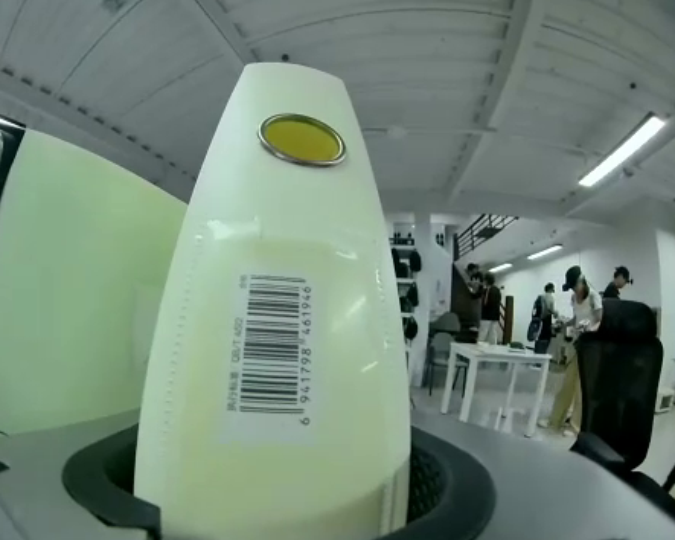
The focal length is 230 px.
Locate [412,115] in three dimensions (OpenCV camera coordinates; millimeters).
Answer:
(794, -1510, 2126)

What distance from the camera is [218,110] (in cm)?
189.0

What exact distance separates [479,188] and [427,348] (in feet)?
8.04

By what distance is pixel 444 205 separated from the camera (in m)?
3.53

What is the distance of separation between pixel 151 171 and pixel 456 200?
179.27 inches

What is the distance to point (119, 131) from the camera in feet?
5.76

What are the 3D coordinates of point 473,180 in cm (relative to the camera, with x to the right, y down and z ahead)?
(196.4, -126.0, 316.6)

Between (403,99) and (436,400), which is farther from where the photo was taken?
(436,400)

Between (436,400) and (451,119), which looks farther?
(436,400)

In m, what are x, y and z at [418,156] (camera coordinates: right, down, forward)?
(1.037, -1.392, 2.795)

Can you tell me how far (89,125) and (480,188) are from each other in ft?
16.82

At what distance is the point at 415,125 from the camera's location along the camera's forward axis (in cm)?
227.7

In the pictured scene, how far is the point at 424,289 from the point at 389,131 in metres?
2.03

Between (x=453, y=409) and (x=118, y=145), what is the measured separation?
494.4 cm

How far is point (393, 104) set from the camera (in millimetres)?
2003

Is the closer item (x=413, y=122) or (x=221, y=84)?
(x=221, y=84)

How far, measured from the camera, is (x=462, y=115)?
2.04 m

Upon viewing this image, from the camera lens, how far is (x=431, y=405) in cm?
241.9

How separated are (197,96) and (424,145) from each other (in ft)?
8.05

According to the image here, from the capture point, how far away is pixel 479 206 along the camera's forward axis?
342.3 cm

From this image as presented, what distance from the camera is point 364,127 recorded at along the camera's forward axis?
2.34 metres
